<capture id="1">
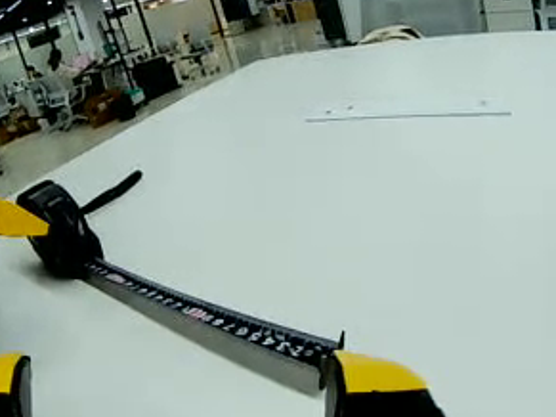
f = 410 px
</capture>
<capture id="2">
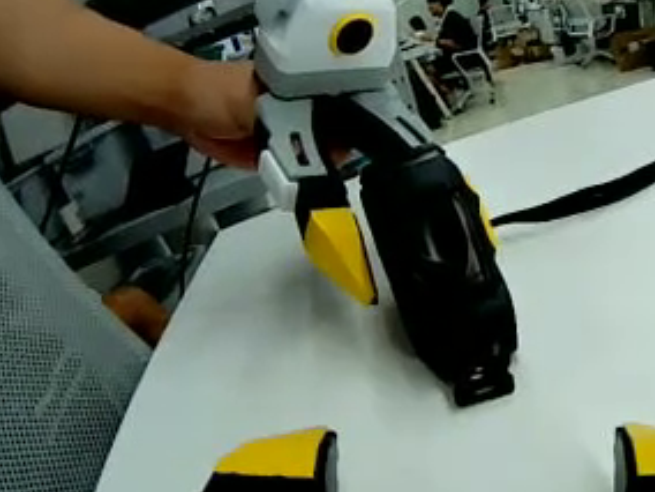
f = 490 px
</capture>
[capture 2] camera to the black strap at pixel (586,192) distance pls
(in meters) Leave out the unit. 0.261
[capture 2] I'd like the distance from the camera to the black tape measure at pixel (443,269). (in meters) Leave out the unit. 0.177
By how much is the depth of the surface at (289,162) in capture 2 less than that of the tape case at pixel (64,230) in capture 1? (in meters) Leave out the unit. 0.053
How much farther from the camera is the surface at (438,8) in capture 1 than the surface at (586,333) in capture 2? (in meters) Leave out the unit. 0.894
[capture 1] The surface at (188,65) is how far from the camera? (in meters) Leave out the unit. 4.937
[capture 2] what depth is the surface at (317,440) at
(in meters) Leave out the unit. 0.106
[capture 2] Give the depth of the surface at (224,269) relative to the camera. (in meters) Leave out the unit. 0.441
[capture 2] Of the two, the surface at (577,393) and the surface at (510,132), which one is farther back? surface at (510,132)
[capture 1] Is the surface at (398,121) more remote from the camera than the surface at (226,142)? no
